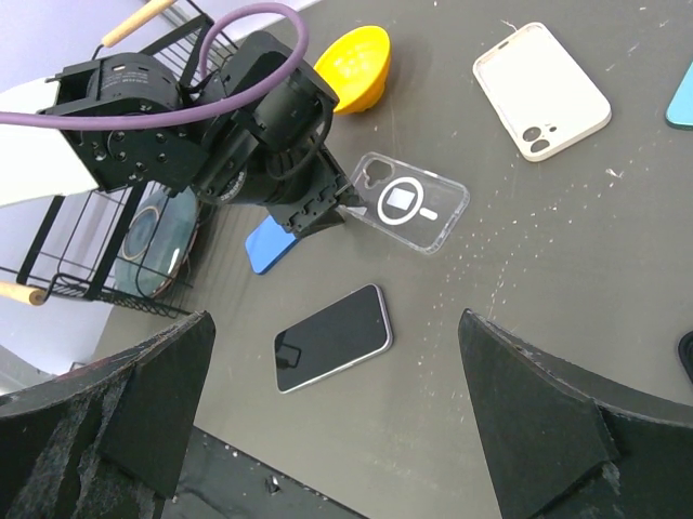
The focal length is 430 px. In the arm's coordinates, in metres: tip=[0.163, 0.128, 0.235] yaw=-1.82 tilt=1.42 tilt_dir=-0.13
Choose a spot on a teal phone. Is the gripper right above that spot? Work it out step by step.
Teal phone: pixel (679, 112)
Where the gripper would land: (522, 411)
Gap right in the picture ≈ 0.158 m
Gap up in the picture ≈ 0.197 m
Picture right, in the arm's axes = (cos(yaw), sin(yaw)) = (cos(-1.82), sin(-1.82)) = (-0.247, -0.969)
Picture up, in the arm's axes = (-sin(yaw), cos(yaw)) = (0.969, -0.247)
Move = gap right * picture right + gap up * picture up = 0.158 * (-0.247, -0.969) + 0.197 * (0.969, -0.247) = (0.152, -0.202) m
New position = tip + move = (0.163, 0.128) + (0.152, -0.202) = (0.315, -0.074) m
Length of the move = sqrt(0.152^2 + (-0.202)^2) = 0.253 m
Lined up (within 0.02 m)? 0.253 >= 0.02, so no
